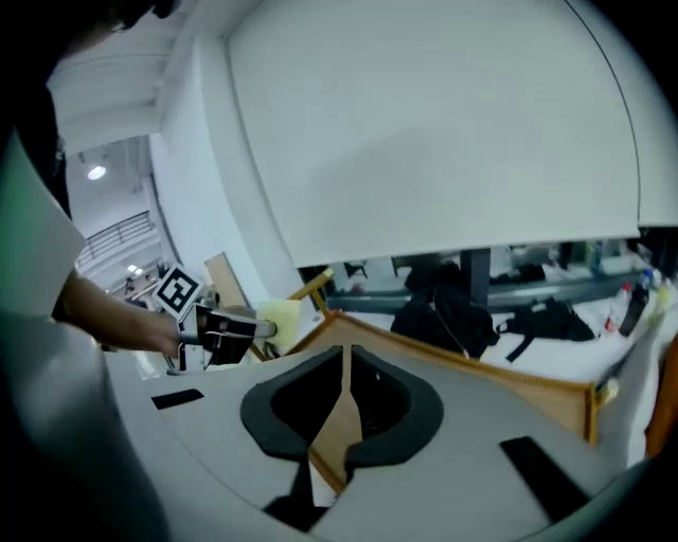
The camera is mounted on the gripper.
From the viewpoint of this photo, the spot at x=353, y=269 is 158.1 cm away.
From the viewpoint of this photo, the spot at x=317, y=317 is 100.4 cm away.
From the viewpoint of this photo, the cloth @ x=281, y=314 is 25.1 cm away.
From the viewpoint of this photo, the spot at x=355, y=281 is 134.3 cm away.
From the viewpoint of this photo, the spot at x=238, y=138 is 59.5 cm away.
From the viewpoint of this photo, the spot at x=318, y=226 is 68.4 cm away.
